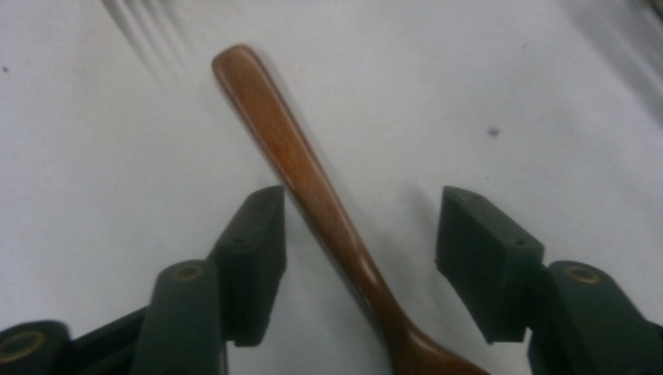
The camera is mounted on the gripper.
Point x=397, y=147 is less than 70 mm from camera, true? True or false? False.
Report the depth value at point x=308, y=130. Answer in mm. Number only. 118
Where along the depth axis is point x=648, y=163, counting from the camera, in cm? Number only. 11.6
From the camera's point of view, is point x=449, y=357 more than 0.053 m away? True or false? True.
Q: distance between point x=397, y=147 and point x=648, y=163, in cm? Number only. 8.6
